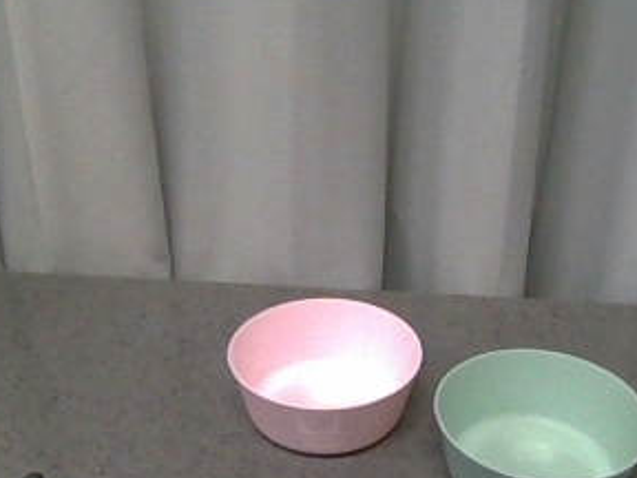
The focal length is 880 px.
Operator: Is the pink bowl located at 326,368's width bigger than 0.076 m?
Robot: Yes.
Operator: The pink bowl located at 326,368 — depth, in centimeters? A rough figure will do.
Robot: 60
